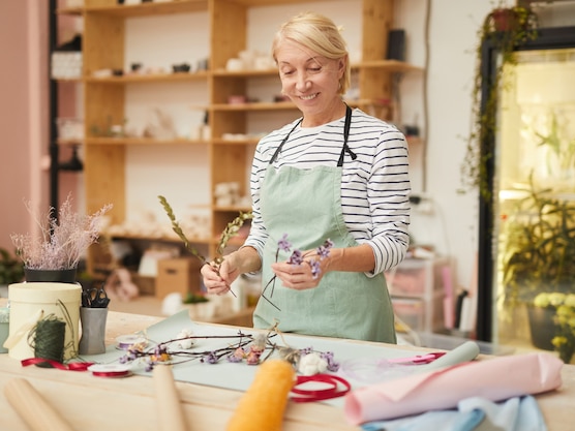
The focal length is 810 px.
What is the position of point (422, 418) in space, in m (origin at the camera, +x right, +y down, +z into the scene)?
(0.23, 0.34, 1.35)

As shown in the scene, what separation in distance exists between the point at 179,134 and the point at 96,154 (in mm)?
598

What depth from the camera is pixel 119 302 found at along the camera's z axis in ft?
17.3

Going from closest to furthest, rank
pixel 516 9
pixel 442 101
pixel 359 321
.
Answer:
pixel 359 321 → pixel 516 9 → pixel 442 101

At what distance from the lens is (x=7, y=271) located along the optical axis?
4580mm

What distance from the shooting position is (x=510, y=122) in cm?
443

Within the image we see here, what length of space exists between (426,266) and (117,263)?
2205mm

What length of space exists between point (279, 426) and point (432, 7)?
3.92m

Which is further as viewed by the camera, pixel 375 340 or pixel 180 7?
pixel 180 7

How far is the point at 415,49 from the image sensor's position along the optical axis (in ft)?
16.0

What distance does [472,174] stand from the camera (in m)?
4.39

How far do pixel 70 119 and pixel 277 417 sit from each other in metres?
4.74

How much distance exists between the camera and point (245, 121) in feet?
17.6

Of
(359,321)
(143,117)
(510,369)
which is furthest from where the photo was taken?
(143,117)

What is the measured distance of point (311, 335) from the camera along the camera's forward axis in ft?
6.75

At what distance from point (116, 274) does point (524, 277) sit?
2.66m

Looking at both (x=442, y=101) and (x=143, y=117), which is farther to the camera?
(x=143, y=117)

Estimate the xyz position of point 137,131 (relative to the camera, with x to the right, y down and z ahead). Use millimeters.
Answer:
(-1025, -571, 5501)

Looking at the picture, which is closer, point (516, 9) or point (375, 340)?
point (375, 340)

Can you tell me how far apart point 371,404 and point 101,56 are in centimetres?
476

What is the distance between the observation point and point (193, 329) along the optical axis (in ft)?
6.64

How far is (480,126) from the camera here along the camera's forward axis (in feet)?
14.4

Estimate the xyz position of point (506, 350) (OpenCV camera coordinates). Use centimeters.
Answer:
(106, 65, 391)
